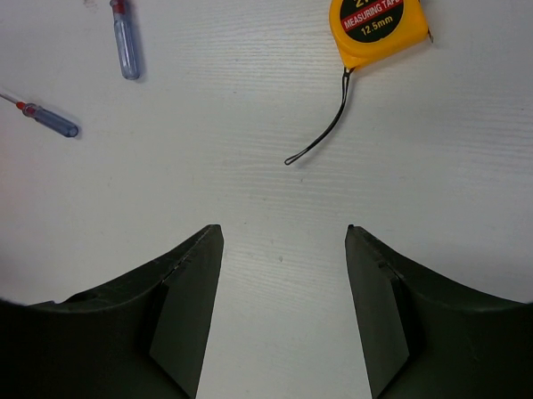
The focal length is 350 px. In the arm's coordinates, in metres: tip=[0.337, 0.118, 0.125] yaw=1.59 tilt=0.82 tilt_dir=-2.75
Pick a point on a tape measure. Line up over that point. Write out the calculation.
Tape measure: pixel (379, 16)
Spot straight below the gripper: (344, 195)
Gap right in the image ≈ 0.025 m
Gap up in the image ≈ 0.119 m
Image right, in the arm's axes = (cos(yaw), sin(yaw)) = (cos(1.59), sin(1.59)) = (-0.019, 1.000)
Image up, in the arm's axes = (-sin(yaw), cos(yaw)) = (-1.000, -0.019)
Move = gap right × image right + gap up × image up = 0.025 × (-0.019, 1.000) + 0.119 × (-1.000, -0.019) = (-0.119, 0.023) m
Goal = tip + move = (0.337, 0.118) + (-0.119, 0.023) = (0.218, 0.141) m
Length of the move = √((-0.119)² + 0.023²) = 0.121 m
Lined up before the move (within 0.02 m)? 0.121 ≥ 0.02, so no
